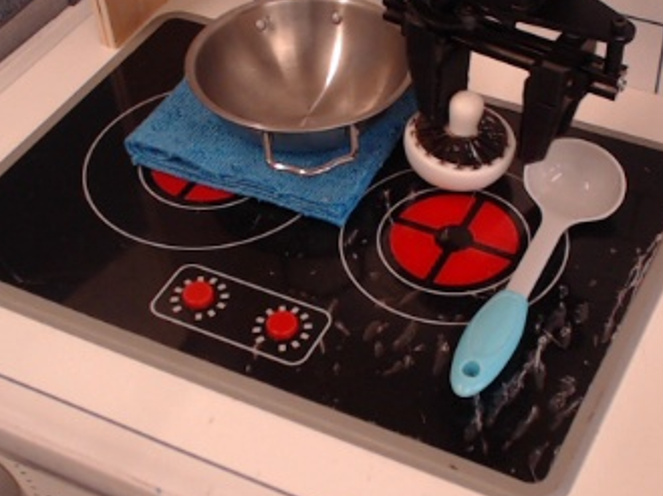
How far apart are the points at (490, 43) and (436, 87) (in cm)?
3.3
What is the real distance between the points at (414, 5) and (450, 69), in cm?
3.5
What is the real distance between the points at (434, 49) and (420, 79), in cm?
1.8
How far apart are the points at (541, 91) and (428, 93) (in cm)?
5.4
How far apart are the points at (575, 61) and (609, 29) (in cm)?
1.8
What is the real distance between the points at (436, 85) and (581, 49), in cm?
6.6
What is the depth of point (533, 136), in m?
0.474
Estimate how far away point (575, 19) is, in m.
0.443
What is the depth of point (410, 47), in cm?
47.9
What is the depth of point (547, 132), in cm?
46.9
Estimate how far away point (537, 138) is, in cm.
47.4
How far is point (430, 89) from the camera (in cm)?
48.8
